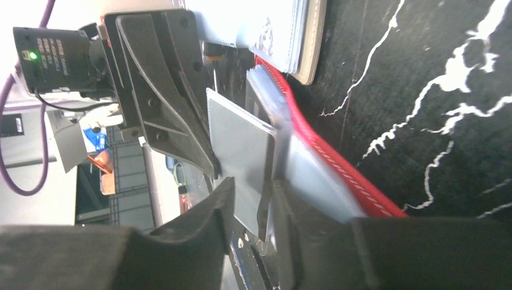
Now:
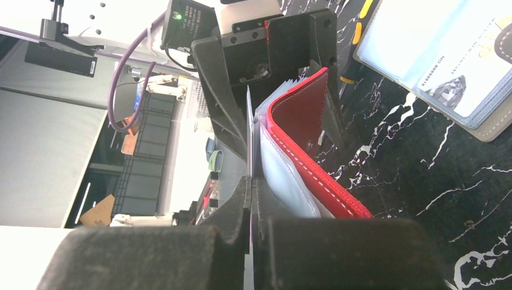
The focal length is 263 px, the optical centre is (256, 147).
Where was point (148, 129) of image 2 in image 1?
[123, 162]
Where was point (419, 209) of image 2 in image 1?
hidden
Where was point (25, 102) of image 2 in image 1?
out of view
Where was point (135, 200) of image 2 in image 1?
hidden
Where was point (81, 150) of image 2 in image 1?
[64, 206]
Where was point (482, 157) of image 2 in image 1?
[315, 103]
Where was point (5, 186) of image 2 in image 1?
out of view
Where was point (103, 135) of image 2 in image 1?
[81, 184]
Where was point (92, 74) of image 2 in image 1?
[21, 132]
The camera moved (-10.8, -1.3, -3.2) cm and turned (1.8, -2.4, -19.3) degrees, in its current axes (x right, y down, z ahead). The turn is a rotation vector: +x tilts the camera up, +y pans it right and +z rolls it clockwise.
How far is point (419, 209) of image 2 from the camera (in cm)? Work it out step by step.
Match in image 1: hidden, so can't triangulate
Depth by eye ≈ 20.7 cm
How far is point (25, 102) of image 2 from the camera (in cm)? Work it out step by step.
Match in image 1: out of view, so can't triangulate
Depth by eye ≈ 282.0 cm
